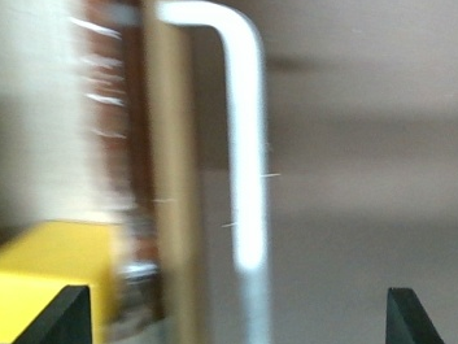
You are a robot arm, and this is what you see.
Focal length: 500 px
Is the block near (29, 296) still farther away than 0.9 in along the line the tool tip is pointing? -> No
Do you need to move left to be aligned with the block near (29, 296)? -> Yes
